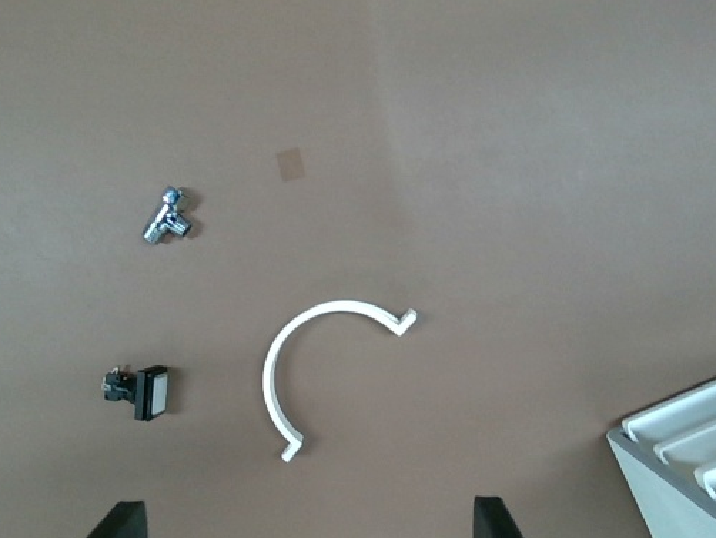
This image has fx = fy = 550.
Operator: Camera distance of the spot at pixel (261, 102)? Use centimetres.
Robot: 55.3
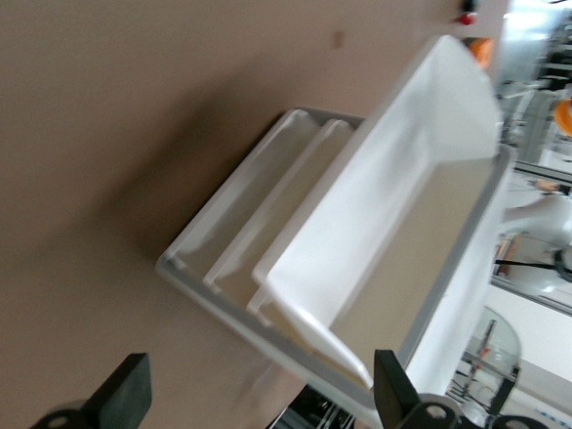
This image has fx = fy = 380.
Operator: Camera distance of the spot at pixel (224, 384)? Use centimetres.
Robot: 62.6
